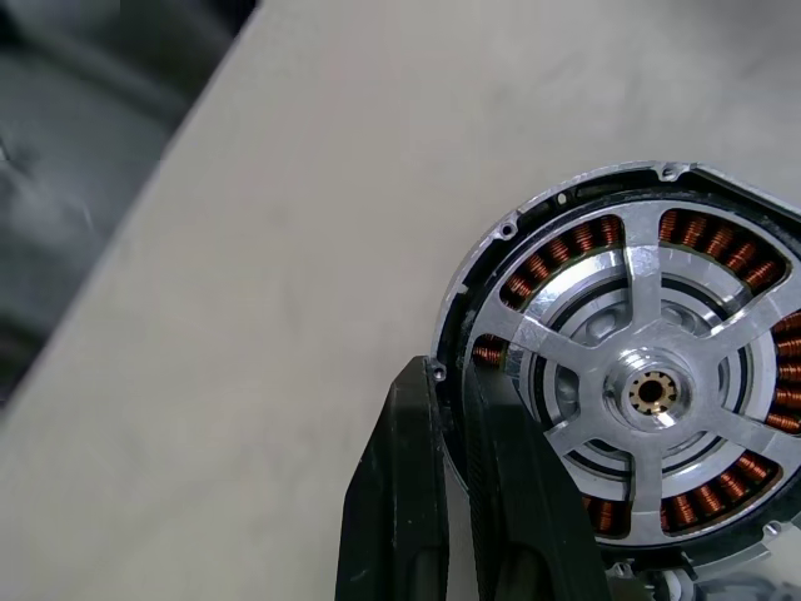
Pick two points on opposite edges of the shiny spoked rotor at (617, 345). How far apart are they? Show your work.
Actual span ≈ 7.6 cm
Edge pixels: (617, 167), (617, 556)
Span in the image = 556 - 167 = 389 px
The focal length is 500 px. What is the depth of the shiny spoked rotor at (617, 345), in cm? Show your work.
Distance from the camera = focal length · actual span / span in the image = 500 · 7.6 / 389 = 9.8 cm
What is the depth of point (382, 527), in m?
0.062
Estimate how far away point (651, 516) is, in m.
0.095
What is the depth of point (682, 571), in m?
0.095
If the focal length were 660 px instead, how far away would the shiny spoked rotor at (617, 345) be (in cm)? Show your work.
Distance from the camera = focal length · actual span / span in the image = 660 · 7.6 / 389 = 12.9 cm
